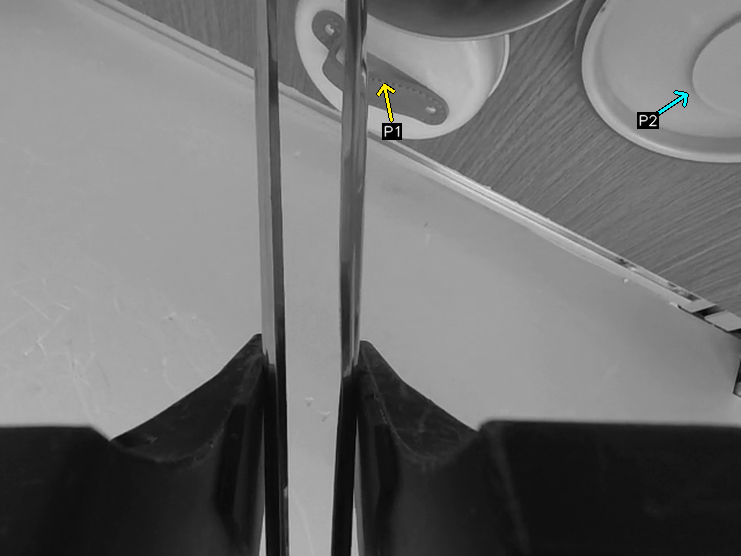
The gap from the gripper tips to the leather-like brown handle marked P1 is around 16 cm.
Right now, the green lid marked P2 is 19 cm from the gripper tips.
